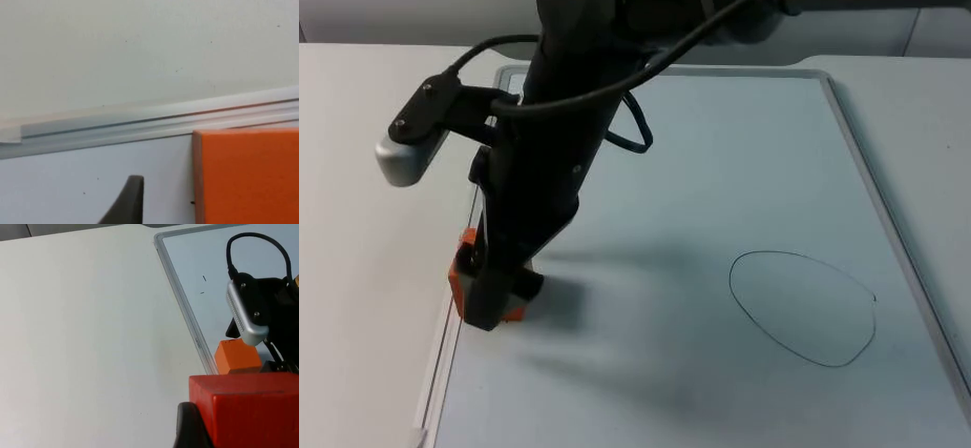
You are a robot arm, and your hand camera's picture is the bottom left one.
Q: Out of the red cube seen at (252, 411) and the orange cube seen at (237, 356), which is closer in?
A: The red cube.
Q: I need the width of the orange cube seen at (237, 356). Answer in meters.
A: 0.069 meters.
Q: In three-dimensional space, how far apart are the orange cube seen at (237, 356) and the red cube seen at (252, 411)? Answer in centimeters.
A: 33.9 centimeters.
